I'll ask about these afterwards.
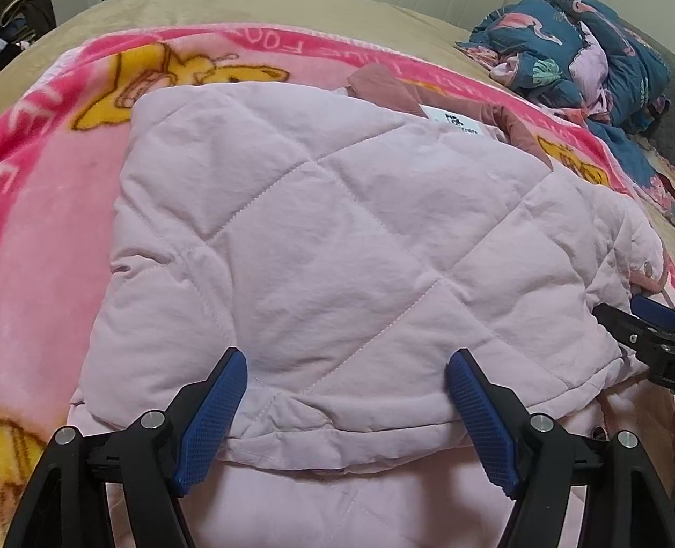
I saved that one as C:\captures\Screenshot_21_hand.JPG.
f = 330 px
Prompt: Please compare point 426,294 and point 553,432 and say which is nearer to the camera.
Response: Out of point 426,294 and point 553,432, closest to the camera is point 553,432.

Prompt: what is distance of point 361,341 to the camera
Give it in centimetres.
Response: The camera depth at point 361,341 is 11.1 centimetres.

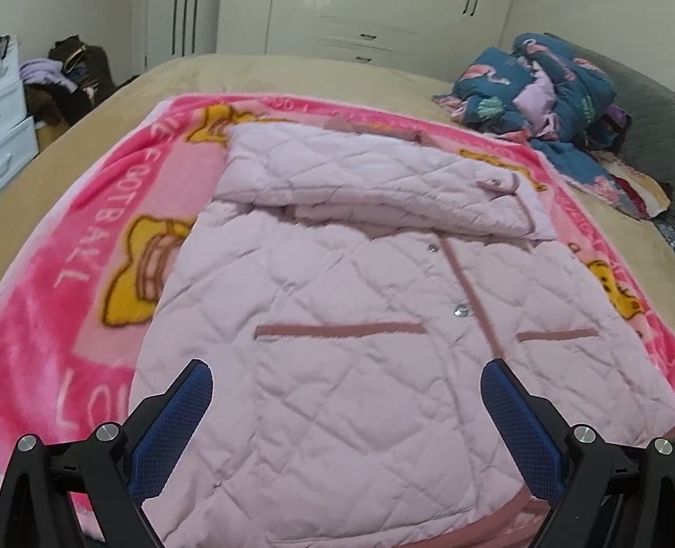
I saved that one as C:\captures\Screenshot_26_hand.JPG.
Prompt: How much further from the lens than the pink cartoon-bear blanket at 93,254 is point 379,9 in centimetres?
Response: How much farther point 379,9 is than the pink cartoon-bear blanket at 93,254 from the camera: 165.6 centimetres.

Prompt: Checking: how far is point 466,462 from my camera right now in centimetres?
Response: By my estimate, point 466,462 is 19.8 centimetres from the camera.

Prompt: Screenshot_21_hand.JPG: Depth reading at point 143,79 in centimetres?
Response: The camera depth at point 143,79 is 26.2 centimetres.

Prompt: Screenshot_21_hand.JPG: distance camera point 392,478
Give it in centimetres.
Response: The distance from the camera to point 392,478 is 10.7 centimetres.

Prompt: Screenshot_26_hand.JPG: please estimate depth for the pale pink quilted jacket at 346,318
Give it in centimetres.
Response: The z-distance from the camera to the pale pink quilted jacket at 346,318 is 27.4 centimetres.

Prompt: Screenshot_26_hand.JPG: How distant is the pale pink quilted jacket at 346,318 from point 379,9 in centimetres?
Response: Straight-line distance, point 379,9 to the pale pink quilted jacket at 346,318: 272.5 centimetres.

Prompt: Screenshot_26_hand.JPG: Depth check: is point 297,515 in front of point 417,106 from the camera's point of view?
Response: Yes

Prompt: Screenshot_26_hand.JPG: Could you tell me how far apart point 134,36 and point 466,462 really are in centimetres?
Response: A straight line from point 134,36 to point 466,462 would be 373.6 centimetres long.

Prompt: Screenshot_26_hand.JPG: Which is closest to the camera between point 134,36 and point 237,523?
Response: Of the two, point 134,36 and point 237,523, the one nearest the camera is point 237,523.

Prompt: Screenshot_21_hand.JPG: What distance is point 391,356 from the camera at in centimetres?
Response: The depth of point 391,356 is 11.0 centimetres.

